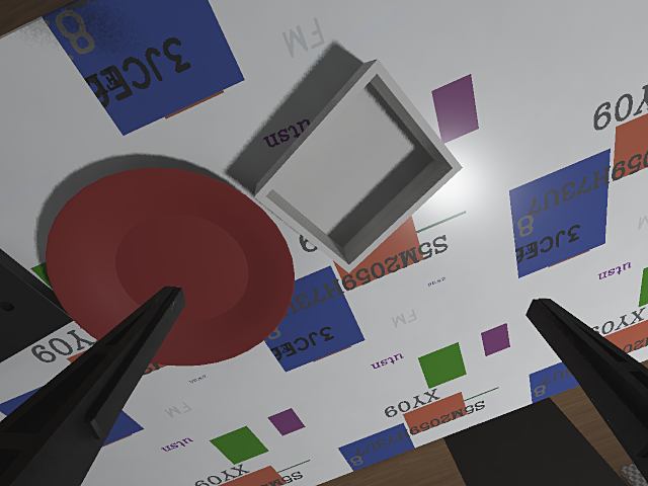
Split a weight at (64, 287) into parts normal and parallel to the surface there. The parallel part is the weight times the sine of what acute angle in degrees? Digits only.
25

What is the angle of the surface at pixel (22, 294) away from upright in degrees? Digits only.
90

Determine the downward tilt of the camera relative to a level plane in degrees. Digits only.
63

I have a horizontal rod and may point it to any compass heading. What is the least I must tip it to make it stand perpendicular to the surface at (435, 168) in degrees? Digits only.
0

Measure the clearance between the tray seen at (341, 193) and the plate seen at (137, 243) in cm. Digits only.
1

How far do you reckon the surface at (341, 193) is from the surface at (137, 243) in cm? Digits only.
21

